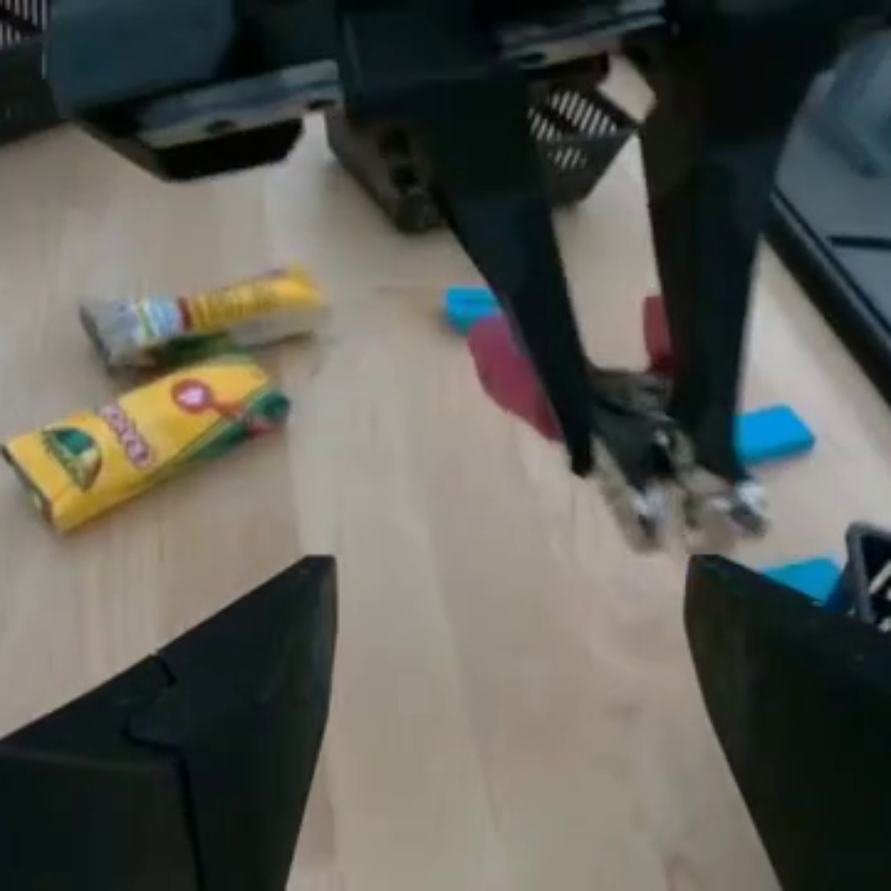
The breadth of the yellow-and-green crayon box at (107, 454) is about 3.3 cm.
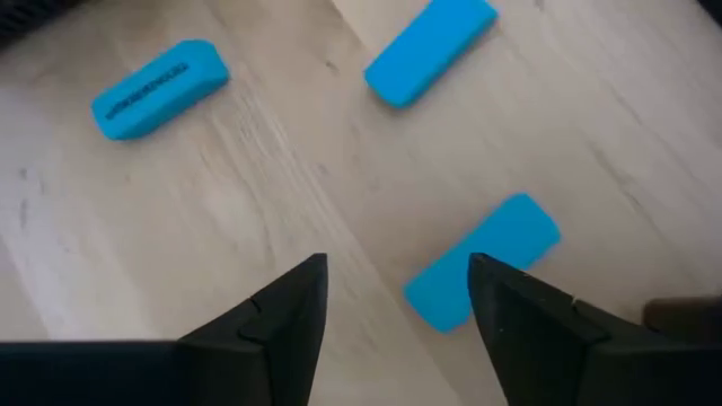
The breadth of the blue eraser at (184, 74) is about 2.4 cm.
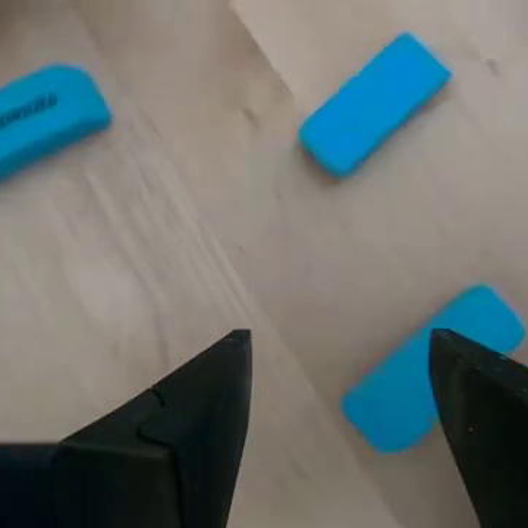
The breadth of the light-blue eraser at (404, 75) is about 2.2 cm.
